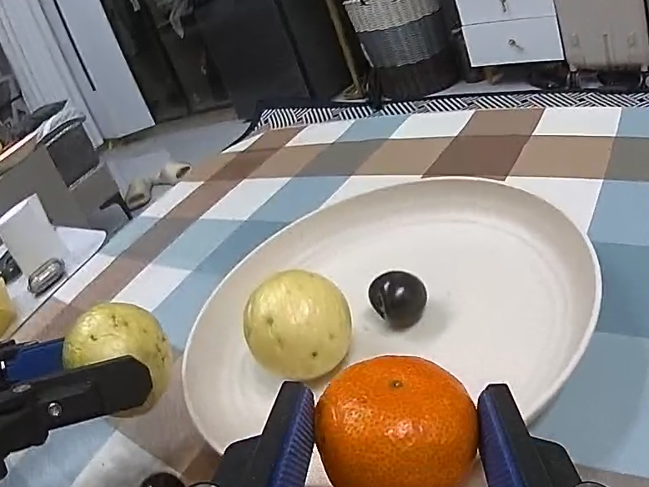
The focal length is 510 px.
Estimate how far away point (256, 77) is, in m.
2.29
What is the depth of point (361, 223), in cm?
32.2
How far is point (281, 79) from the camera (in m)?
2.22
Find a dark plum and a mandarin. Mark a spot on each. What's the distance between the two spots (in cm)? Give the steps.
Dark plum: pixel (397, 298), depth ≈ 24.0 cm
Mandarin: pixel (397, 433), depth ≈ 11.3 cm
Gap in the image plane ≈ 2.5 cm
Depth gap = 24.0 - 11.3 = 12.7 cm
Distance = sqrt(gap in the image plane^2 + depth gap^2) = sqrt(2.5^2 + 12.7^2) = 12.9 cm
